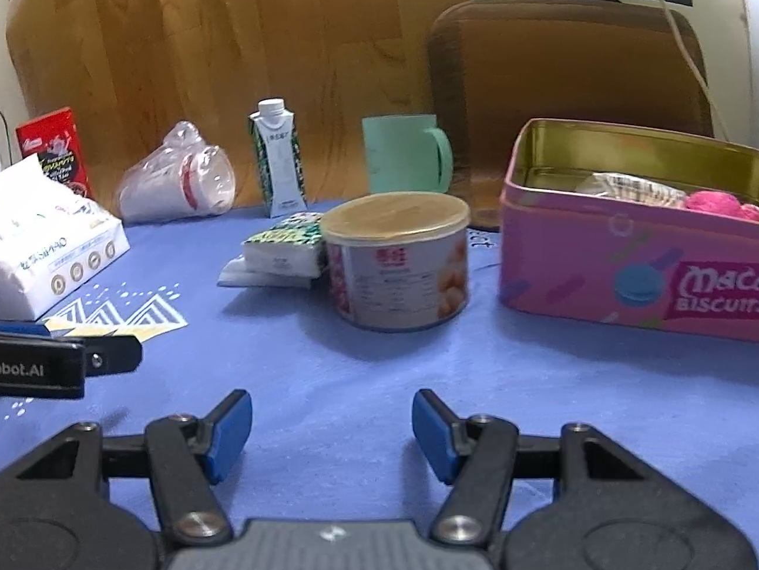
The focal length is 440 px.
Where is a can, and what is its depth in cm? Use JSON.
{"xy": [402, 262], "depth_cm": 21.1}
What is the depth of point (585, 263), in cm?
19.2
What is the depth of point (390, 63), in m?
0.469
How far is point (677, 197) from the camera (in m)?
0.236
